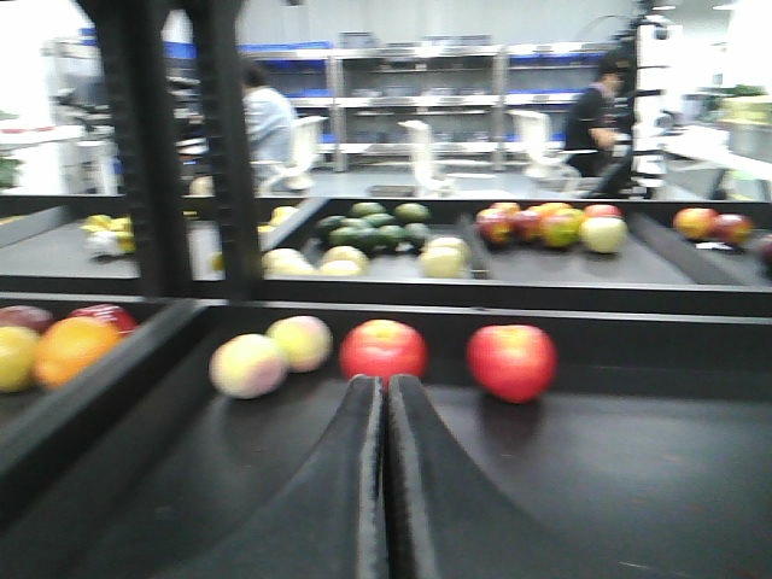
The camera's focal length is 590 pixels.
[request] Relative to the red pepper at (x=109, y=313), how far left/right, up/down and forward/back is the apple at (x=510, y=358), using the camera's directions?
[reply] right: 534 mm; down: 42 mm; back: 167 mm
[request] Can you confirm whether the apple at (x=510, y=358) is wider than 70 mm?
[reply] yep
